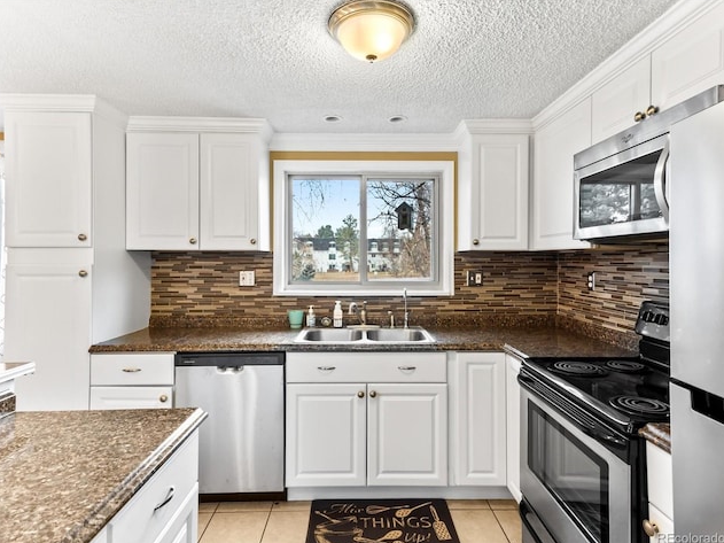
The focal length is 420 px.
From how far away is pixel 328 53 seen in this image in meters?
1.80

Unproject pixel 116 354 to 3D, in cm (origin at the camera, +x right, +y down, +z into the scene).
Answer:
(-132, 44, 227)

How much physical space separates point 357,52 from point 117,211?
70.9 inches

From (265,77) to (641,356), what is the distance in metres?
2.15

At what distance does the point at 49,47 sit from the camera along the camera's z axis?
1779mm

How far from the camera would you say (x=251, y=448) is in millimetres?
2293

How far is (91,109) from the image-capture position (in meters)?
2.29

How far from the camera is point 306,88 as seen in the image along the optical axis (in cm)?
215

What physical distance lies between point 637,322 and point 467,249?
3.48 feet

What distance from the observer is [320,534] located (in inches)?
81.0

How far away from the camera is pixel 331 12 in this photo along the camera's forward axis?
150 centimetres

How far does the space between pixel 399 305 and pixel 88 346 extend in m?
1.87

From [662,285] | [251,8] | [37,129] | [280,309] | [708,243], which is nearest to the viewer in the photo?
[708,243]

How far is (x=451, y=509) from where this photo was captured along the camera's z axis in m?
2.28

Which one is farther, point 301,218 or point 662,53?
point 301,218

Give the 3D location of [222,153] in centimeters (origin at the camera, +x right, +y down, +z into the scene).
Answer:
(-87, -74, 262)

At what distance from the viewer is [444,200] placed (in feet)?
9.76

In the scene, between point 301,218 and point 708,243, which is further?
point 301,218

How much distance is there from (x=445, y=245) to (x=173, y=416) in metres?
2.19

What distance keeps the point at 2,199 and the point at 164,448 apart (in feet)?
7.86

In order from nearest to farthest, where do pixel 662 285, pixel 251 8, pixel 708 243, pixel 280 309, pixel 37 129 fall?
pixel 708 243
pixel 251 8
pixel 662 285
pixel 37 129
pixel 280 309

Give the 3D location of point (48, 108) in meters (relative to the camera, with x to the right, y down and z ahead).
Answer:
(-1.68, -0.88, 2.27)

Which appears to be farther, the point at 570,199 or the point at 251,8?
the point at 570,199
